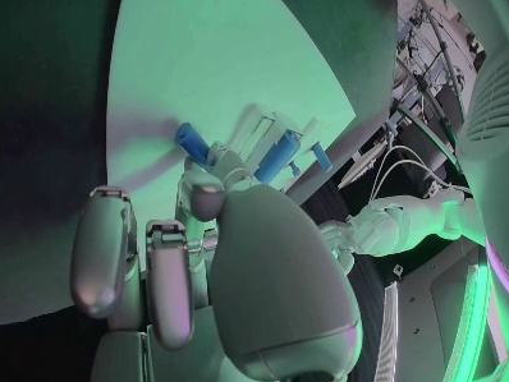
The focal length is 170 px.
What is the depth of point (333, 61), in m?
0.138
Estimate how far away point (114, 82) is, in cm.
6.8
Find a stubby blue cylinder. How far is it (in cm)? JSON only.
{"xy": [187, 136], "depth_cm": 11.4}
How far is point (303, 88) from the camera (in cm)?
15.0
